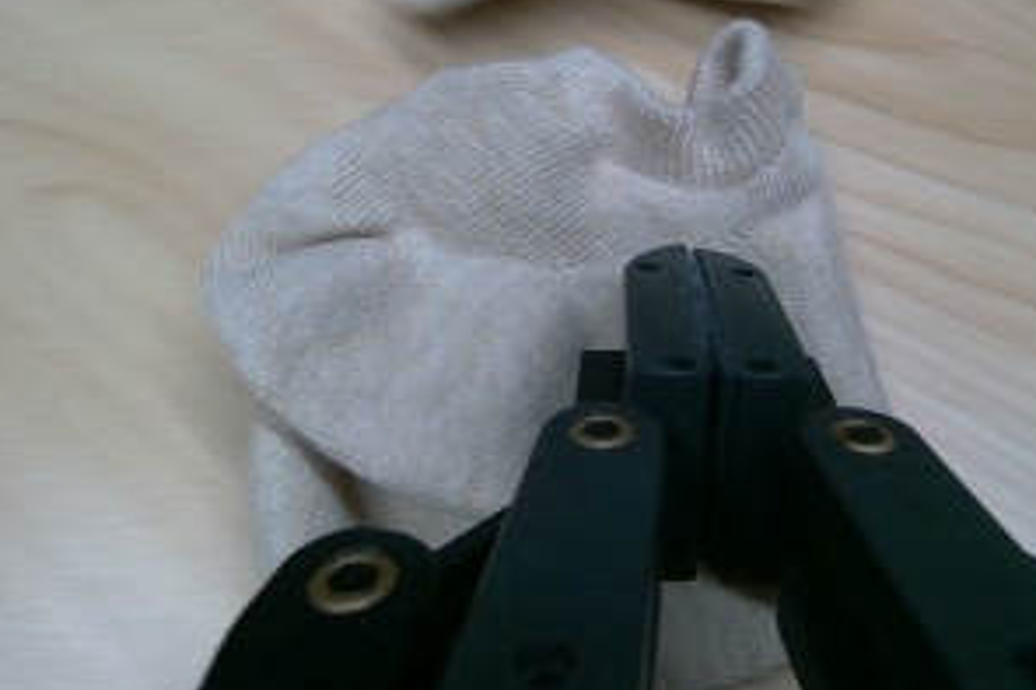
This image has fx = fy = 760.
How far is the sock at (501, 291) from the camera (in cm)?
10.2
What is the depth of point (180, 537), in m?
0.099
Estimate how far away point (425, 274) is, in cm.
9.8
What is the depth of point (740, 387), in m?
0.074
